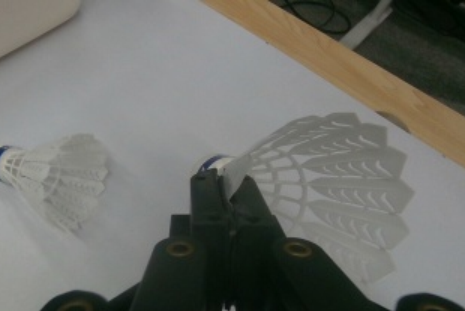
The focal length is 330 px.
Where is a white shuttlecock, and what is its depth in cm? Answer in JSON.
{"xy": [71, 182], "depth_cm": 23.7}
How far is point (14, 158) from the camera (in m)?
0.211
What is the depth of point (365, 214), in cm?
14.6
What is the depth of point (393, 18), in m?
1.500
